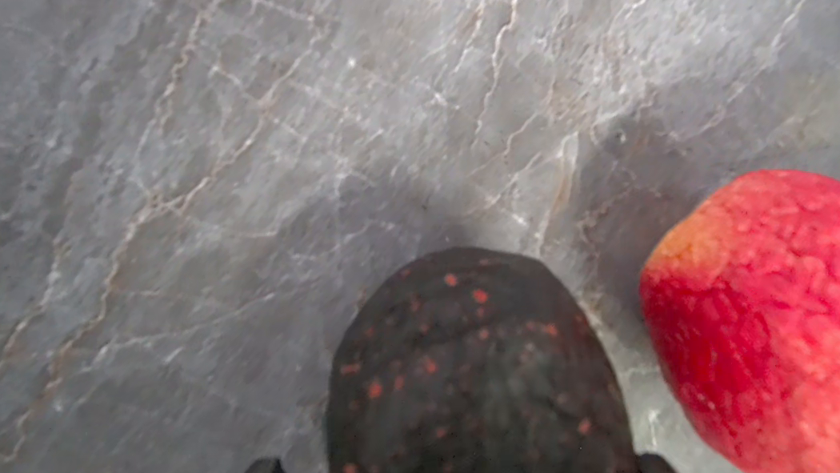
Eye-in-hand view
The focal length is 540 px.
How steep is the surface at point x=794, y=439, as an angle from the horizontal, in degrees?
52°
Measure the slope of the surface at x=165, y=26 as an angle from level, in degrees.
0°
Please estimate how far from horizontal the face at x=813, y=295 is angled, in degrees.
46°
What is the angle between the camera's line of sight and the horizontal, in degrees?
82°
